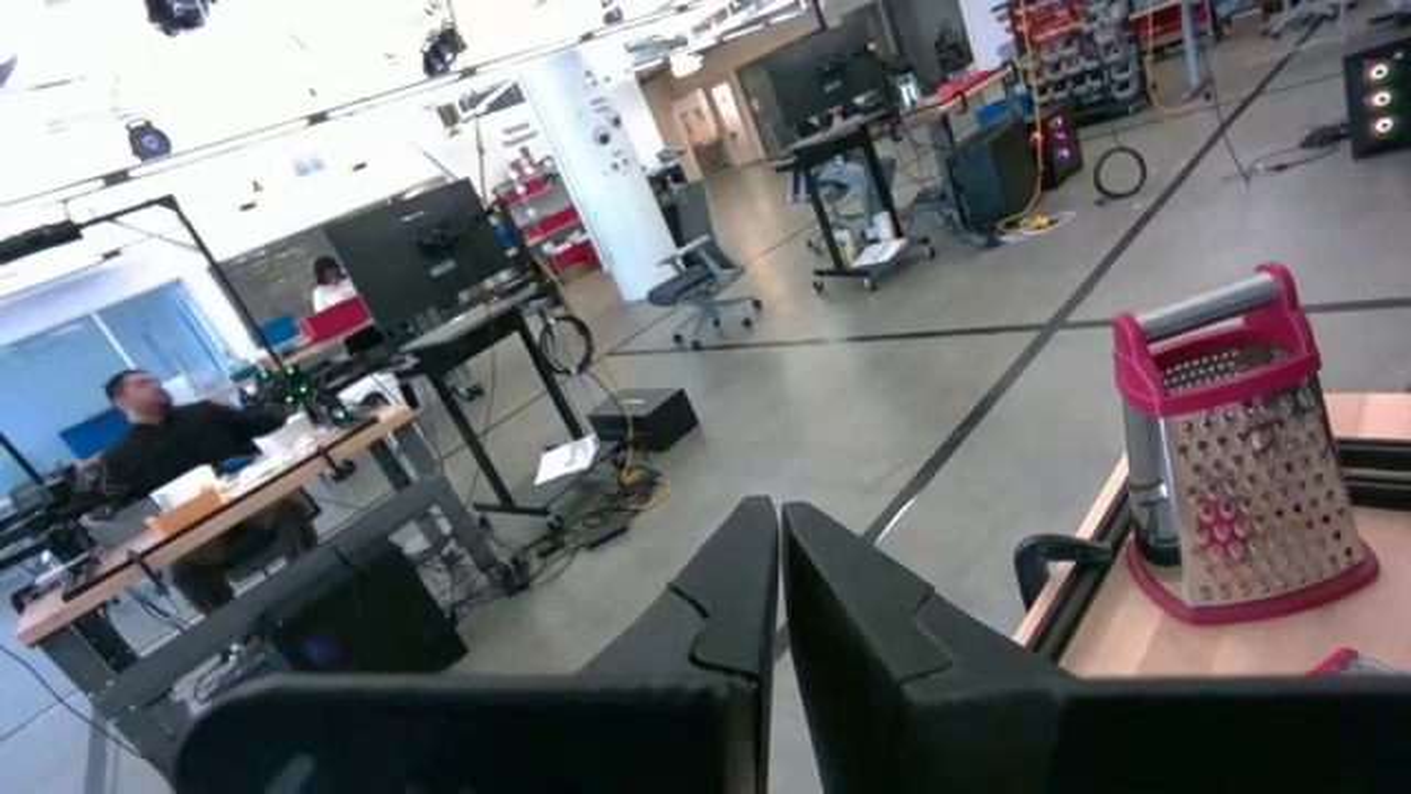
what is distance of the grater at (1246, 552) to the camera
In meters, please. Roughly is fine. 0.52 meters.
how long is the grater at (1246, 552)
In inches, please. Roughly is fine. 10 inches.
